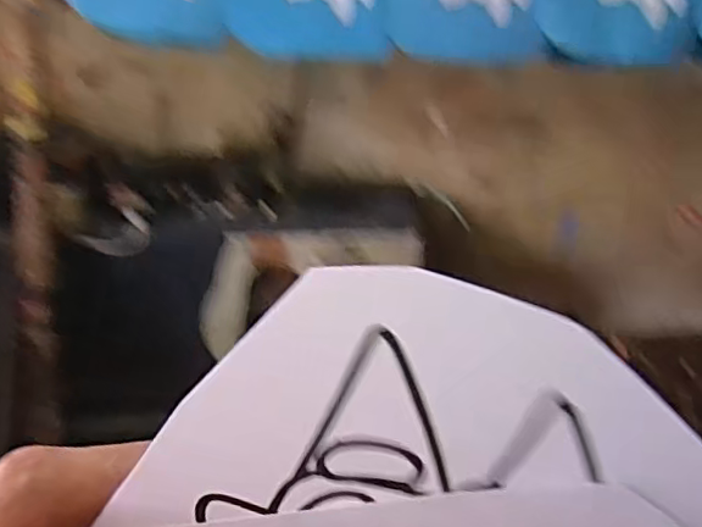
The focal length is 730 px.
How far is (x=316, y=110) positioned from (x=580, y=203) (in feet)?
1.514

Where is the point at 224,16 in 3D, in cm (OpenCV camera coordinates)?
(-14.5, -28.3, 83.1)

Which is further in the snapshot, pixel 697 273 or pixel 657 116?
pixel 697 273

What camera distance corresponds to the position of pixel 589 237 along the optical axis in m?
1.219

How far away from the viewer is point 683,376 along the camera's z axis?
1.326 metres

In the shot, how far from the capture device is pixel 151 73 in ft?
3.676

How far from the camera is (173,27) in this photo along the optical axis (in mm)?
842

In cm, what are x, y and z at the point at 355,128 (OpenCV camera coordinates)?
(0.6, -21.6, 117.3)

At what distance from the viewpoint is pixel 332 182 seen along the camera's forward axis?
3.703 feet

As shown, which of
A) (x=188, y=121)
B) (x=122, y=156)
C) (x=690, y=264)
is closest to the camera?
(x=122, y=156)

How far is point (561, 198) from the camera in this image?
122.8cm

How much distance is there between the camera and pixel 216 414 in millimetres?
120

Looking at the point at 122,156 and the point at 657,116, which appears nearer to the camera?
the point at 122,156

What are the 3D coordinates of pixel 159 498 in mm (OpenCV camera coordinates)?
(-33, 41, 125)

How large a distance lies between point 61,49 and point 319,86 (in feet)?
1.292

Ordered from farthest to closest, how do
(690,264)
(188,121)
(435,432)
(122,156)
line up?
(690,264), (188,121), (122,156), (435,432)

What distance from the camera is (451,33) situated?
857mm

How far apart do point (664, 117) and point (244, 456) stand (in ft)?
3.798

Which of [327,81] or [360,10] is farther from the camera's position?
[327,81]

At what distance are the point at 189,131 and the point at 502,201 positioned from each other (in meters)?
0.533

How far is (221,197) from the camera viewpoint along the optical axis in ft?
3.328

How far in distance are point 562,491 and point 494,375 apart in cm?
2.3
